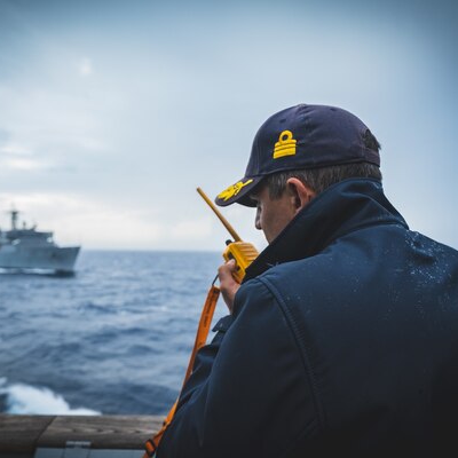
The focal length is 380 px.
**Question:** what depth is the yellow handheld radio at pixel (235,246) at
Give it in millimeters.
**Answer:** 689 millimeters

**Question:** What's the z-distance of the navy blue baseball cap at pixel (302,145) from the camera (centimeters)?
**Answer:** 55.5 centimeters

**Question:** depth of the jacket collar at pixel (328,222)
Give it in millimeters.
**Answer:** 507 millimeters

